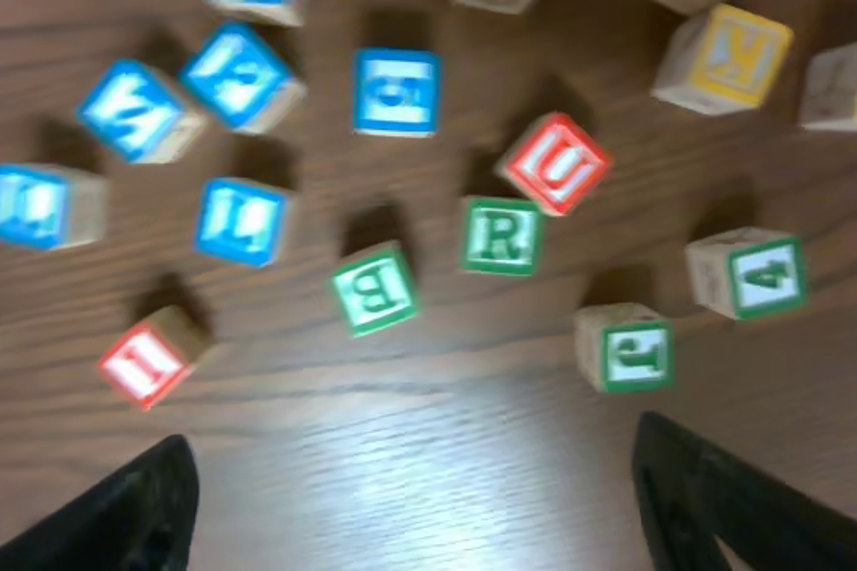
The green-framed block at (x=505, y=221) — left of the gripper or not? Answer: No
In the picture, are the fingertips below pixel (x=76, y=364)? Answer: Yes
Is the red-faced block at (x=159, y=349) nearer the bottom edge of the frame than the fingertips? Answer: No
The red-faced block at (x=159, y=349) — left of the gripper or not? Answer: Yes
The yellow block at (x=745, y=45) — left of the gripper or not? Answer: No
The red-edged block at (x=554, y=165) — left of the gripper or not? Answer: No
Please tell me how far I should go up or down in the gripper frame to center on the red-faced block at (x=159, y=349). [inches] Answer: Down: 1.9 inches
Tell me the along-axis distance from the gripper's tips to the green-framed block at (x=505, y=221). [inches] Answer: 5.0 inches
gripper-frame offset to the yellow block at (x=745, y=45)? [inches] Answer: Right: 5.1 inches / up: 2.9 inches / forward: 5.6 inches
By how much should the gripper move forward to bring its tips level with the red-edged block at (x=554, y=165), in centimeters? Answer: 13.2 centimeters
